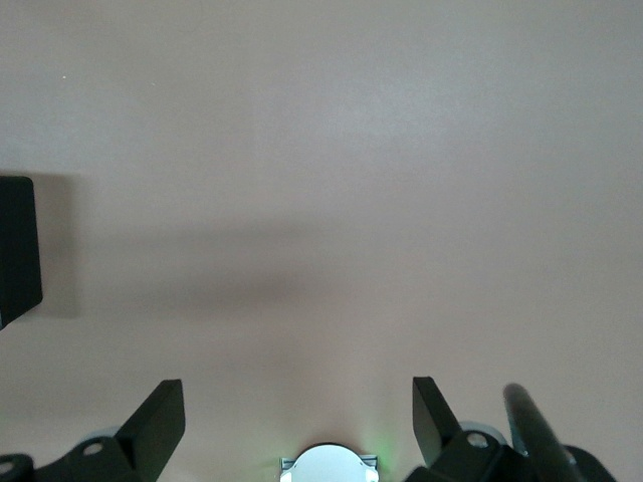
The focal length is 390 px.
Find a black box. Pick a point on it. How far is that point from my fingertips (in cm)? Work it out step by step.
Where the fingertips would meet: pixel (298, 384), depth ~ 16.4 cm
Black box: pixel (21, 286), depth ~ 62.0 cm
Ahead = object depth - fingertip depth = 62.0 - 16.4 = 45.6 cm
Right of the fingertips ~ -47.6 cm
Down from the fingertips ~ 1.1 cm
Total distance = sqrt(ahead**2 + right**2 + down**2) = sqrt(45.6**2 + (-47.6)**2 + 1.1**2) = 65.9 cm
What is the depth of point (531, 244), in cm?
65.3
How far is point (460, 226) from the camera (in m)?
0.649
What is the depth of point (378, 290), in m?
0.675
